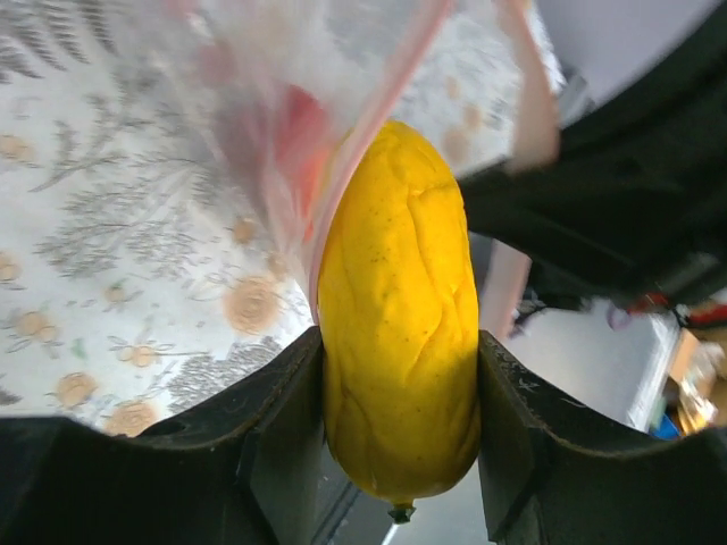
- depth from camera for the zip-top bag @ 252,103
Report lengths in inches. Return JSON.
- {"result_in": 13.9}
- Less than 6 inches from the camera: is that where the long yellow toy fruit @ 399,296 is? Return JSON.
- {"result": true}
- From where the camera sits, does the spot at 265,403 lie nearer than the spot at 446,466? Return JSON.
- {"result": true}
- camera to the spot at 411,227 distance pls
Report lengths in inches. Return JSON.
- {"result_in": 5.0}
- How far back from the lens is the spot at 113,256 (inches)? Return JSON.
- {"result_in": 11.9}
